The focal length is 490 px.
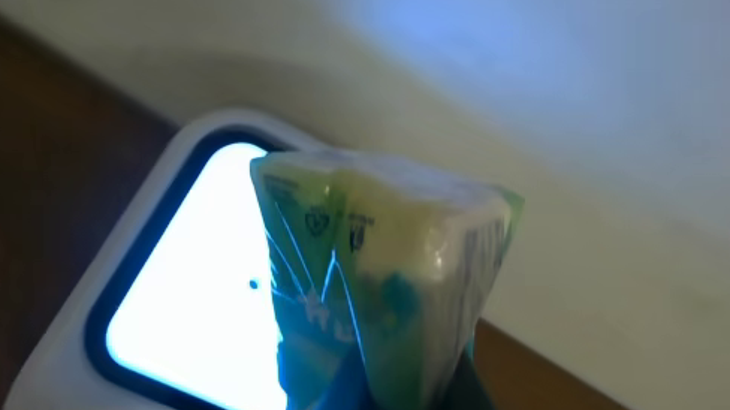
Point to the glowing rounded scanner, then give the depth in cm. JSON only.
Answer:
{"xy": [181, 301], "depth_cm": 15.1}

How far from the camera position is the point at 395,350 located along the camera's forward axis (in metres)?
0.070

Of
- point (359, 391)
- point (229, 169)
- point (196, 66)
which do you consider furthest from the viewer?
point (196, 66)

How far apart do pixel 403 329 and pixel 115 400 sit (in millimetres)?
106

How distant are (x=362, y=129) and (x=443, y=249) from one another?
0.479 ft

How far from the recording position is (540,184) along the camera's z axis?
0.612 ft

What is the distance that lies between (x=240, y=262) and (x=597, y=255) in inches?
5.70

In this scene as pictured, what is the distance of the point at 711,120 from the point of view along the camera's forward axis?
0.457ft

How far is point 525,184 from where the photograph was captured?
190 mm

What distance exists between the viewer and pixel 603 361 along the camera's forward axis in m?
0.256

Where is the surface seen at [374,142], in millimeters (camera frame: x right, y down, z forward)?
(5, -27, 210)

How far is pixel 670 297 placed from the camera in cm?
20.0

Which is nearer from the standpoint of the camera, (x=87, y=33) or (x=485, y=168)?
(x=485, y=168)

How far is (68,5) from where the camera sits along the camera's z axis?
0.230m

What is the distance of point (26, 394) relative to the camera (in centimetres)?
13.8

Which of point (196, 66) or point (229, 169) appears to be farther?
point (196, 66)

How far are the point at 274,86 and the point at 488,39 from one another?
97 mm

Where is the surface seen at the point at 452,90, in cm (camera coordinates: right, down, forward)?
(3.2, -4.1, 17.3)
